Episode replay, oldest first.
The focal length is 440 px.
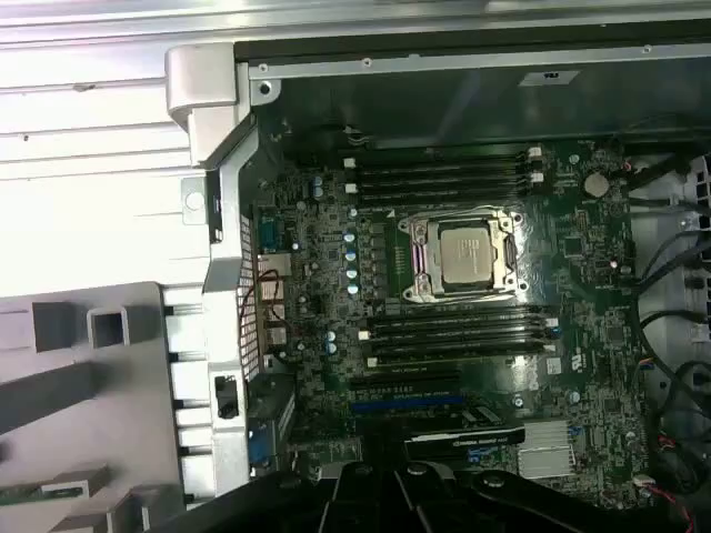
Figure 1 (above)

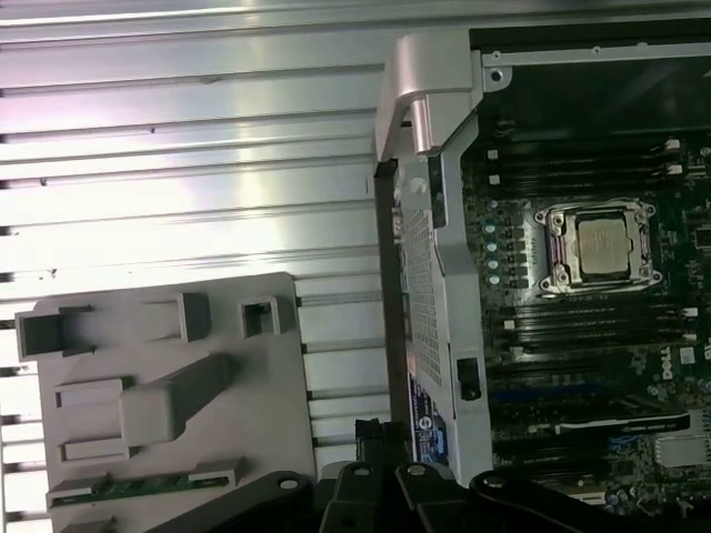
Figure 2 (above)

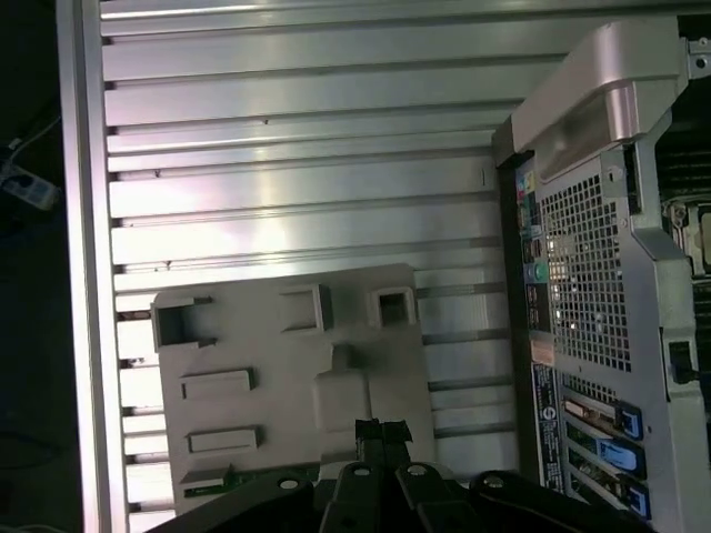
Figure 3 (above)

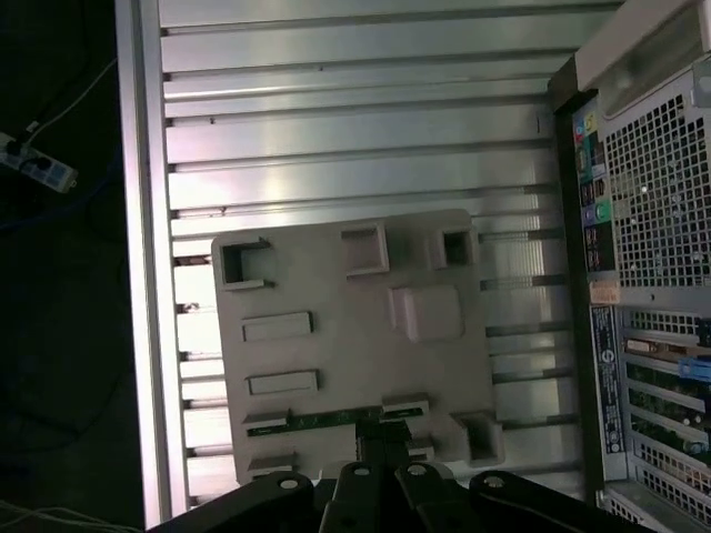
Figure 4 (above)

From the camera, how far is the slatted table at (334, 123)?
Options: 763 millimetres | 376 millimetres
376 millimetres
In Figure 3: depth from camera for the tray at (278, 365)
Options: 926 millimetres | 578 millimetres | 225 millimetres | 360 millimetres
360 millimetres
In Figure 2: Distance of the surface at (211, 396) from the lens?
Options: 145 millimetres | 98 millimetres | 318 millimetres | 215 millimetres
318 millimetres
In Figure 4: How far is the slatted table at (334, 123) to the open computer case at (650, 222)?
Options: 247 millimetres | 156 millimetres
247 millimetres
